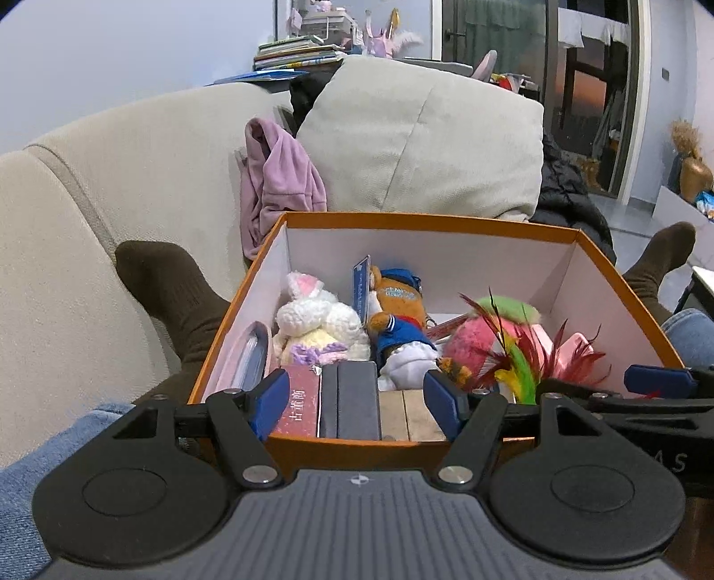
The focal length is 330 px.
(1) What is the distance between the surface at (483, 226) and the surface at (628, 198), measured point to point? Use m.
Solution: Around 2.88 m
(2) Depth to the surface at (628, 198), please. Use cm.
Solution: Around 202 cm
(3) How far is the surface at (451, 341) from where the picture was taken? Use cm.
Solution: Around 26 cm
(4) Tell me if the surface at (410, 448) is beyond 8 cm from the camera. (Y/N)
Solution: Y
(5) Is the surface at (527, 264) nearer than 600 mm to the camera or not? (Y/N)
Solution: Y
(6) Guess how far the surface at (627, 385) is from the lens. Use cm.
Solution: Around 16 cm
